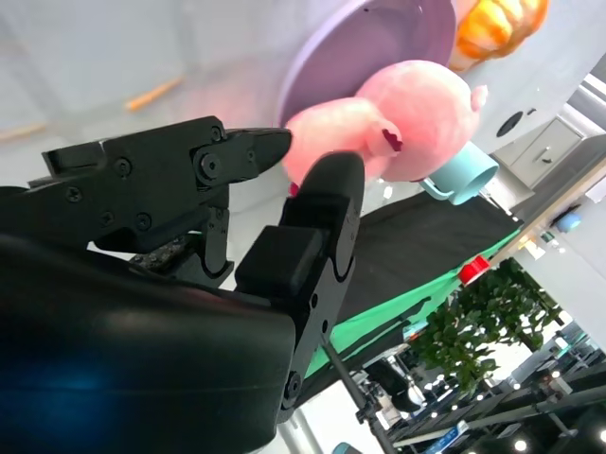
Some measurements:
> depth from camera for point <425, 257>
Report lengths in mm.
Roughly 1002 mm.
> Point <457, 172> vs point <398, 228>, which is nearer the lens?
Point <457, 172> is closest.
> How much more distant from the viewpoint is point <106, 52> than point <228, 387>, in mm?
Roughly 140 mm.
